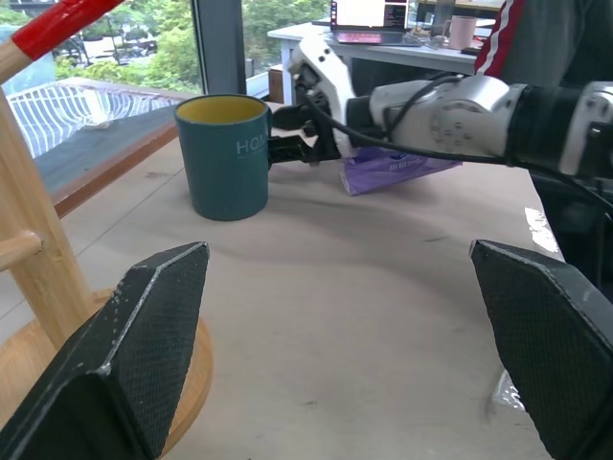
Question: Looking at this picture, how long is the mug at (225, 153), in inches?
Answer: It's about 4.7 in long.

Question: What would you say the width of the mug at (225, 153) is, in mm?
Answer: Around 72 mm, I'd say.

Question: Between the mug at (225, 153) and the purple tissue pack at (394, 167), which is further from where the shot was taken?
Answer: That would be the purple tissue pack.

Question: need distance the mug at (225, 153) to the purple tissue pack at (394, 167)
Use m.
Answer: About 0.165 m, straight-line.

